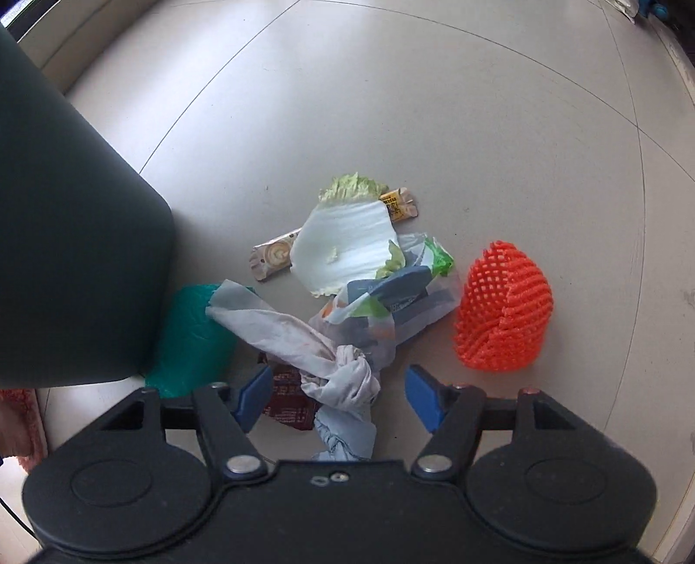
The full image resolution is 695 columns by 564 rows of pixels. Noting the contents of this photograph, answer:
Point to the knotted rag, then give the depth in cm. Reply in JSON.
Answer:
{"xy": [343, 382], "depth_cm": 20.9}

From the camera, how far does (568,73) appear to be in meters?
0.311

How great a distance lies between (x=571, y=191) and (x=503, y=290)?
0.653ft

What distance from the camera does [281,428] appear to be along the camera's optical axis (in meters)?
0.259

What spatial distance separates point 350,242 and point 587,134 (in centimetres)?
35.9

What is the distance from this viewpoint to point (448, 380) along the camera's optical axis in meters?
0.253

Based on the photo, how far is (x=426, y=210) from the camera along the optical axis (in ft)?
0.917

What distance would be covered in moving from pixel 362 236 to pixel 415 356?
0.108 metres

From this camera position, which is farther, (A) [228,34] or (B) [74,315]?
(A) [228,34]

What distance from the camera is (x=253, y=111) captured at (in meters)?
0.318

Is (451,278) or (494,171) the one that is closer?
(451,278)

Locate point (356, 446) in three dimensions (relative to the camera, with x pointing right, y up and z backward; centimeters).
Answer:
(1.2, -11.3, -22.0)

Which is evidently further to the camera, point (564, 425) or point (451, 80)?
point (451, 80)

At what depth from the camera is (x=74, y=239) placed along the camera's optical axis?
15.4 cm

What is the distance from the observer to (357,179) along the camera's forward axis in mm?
262

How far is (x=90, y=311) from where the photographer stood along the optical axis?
181 mm

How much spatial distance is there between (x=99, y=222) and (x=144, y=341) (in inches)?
5.03

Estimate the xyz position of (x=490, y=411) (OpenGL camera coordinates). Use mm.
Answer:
(44, -34, -82)
